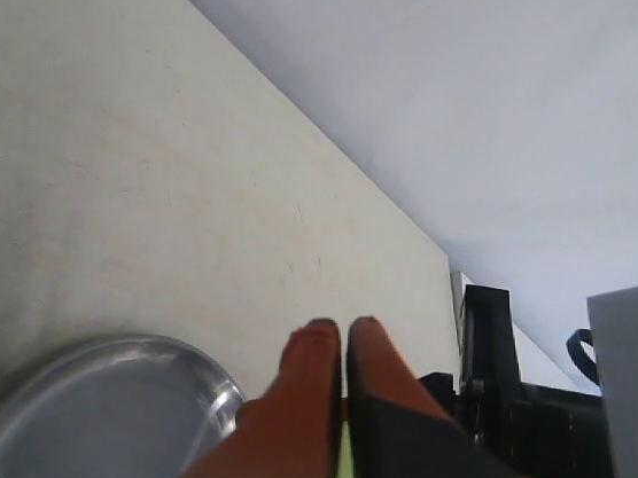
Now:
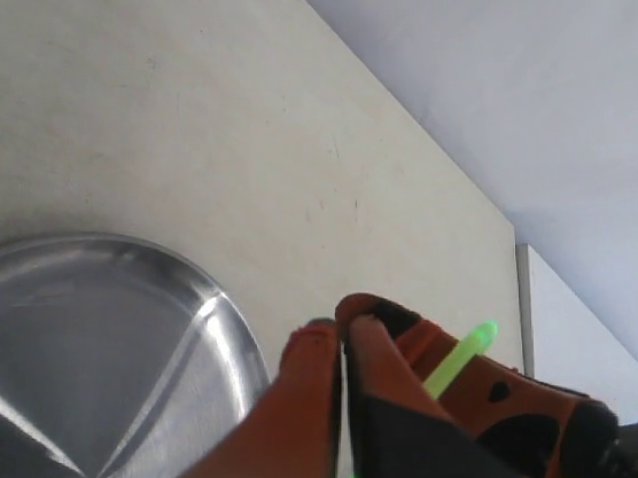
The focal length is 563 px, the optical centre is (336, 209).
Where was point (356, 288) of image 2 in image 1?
hidden
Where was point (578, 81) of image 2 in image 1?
[503, 136]
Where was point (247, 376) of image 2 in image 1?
hidden
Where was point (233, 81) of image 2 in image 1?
[212, 166]
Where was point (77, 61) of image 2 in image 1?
[85, 174]
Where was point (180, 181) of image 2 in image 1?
[176, 270]
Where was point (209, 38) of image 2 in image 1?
[189, 128]
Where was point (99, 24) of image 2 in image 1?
[100, 135]
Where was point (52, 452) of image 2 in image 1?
out of view
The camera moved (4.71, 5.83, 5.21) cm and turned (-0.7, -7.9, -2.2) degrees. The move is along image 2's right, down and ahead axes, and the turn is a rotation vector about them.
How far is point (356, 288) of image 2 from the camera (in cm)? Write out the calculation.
Match in image 1: hidden, so can't triangulate
Depth by eye ~ 56.1 cm
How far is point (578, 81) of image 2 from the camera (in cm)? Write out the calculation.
Match in image 1: (503, 136)
Lens distortion: small
Corrected for the turn = (503, 136) rotated by (0.7, 7.9, 2.2) degrees = (595, 133)
Parallax in y = 133 - 81 = 52 px
Pixels from centre = 133 - 209 = -76 px
Depth = (focal length * move down - pixels from centre * move ahead) / parallax = (563 * 5.83 - (-76) * 5.21) / 52 = (3282.29 - (-395.96)) / 52 = 3678.25 / 52 = 70.7 cm
